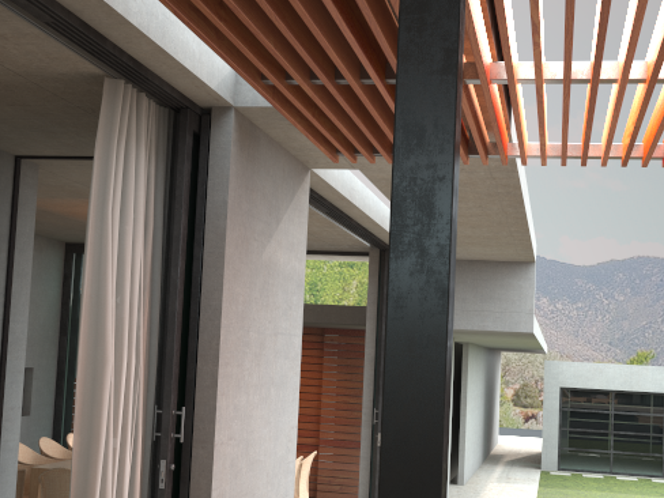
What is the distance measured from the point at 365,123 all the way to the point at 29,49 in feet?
5.64

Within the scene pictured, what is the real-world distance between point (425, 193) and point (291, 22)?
2.16 m

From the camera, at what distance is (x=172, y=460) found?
6472 millimetres

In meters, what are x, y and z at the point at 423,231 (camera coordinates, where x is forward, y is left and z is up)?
(2.39, -0.18, 0.03)

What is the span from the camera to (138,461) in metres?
6.35

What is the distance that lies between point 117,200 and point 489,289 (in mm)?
10418

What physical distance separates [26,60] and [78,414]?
176 centimetres

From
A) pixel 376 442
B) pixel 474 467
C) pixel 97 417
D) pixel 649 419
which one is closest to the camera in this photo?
pixel 97 417

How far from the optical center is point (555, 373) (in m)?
31.1

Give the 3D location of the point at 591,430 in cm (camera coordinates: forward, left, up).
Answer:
(3097, -654, -460)

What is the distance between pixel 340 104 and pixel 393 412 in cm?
338

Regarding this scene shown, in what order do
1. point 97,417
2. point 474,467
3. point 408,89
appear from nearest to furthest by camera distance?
1. point 408,89
2. point 97,417
3. point 474,467

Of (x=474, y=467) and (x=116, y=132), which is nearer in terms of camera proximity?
(x=116, y=132)

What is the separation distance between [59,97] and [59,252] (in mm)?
9844

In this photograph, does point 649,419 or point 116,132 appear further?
point 649,419

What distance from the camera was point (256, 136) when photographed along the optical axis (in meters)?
7.24

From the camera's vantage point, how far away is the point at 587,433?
31.0 m

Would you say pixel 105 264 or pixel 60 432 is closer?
pixel 105 264

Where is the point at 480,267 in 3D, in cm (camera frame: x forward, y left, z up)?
(1602, -196, -24)

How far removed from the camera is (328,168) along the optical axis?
8769 mm

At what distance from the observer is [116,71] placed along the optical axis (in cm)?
578

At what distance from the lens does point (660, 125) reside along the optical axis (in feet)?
19.0

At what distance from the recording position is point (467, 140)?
6.99m
